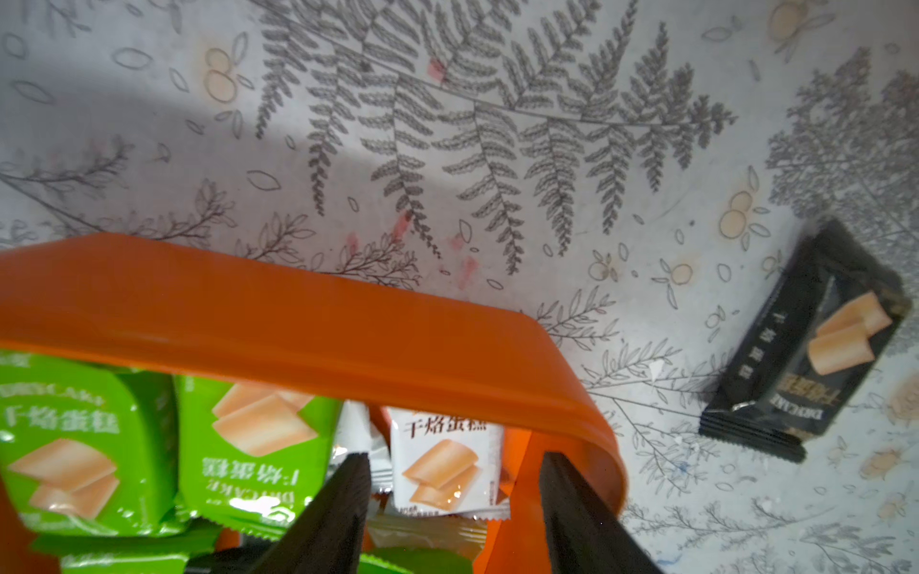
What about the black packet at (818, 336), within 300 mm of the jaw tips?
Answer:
yes
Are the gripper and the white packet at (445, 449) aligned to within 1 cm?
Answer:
no
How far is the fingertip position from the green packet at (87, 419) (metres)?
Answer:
0.108 m
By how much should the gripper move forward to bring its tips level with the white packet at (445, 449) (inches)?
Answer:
0.9 in
